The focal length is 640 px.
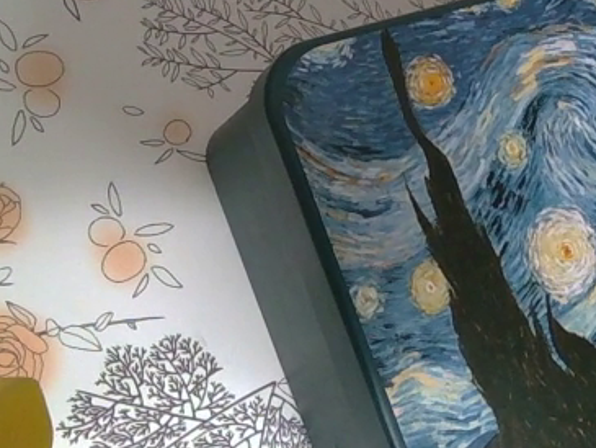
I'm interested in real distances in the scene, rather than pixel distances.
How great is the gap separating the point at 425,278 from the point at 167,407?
0.09m

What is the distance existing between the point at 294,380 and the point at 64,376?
0.07 meters

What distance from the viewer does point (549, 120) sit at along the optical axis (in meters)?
0.16

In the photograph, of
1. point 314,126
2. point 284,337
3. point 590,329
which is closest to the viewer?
point 314,126

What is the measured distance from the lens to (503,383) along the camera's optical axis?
0.479 ft

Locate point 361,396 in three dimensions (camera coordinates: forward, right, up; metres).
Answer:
(0.141, 0.014, -0.037)

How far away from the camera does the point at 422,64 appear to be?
0.476 ft

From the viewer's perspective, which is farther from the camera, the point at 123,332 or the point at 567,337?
the point at 123,332

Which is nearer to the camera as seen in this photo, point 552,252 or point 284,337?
point 552,252

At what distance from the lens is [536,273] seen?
15.2 centimetres

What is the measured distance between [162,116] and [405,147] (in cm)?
9.0

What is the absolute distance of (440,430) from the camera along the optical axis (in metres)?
0.14

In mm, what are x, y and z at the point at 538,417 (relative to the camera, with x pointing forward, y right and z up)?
(149, 56, -45)

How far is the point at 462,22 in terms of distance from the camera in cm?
15.0

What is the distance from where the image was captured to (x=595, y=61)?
0.16 m

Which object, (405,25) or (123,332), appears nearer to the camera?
(405,25)

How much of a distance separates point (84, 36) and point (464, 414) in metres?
0.15

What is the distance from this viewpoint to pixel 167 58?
20.2 cm

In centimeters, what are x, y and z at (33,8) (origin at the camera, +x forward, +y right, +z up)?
(18.9, -7.8, 6.4)

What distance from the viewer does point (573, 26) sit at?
0.16 metres

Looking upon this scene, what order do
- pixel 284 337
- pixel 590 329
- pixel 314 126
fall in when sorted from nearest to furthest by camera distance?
pixel 314 126, pixel 590 329, pixel 284 337

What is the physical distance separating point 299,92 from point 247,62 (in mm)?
81

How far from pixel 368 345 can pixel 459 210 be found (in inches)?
1.49
